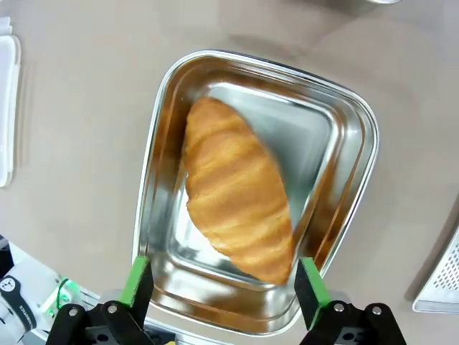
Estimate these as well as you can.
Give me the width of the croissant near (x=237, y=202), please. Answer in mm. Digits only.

66

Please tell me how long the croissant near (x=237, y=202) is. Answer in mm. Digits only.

132

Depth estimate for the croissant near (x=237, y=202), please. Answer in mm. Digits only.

159

